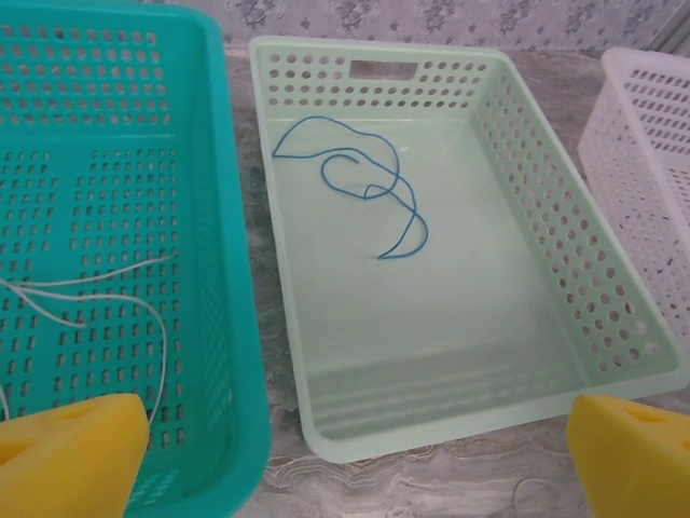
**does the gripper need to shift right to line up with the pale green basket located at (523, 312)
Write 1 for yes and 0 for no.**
1

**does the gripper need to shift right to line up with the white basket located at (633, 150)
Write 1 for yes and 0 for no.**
1

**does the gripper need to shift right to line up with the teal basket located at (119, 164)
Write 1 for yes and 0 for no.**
0

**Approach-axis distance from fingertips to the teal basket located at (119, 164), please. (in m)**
0.291 metres

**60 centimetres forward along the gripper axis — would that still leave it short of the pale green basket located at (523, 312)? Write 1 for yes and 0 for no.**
0

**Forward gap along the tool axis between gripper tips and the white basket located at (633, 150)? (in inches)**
12.1 inches

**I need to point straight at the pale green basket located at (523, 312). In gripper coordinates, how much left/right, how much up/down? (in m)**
right 0.145 metres, down 0.126 metres

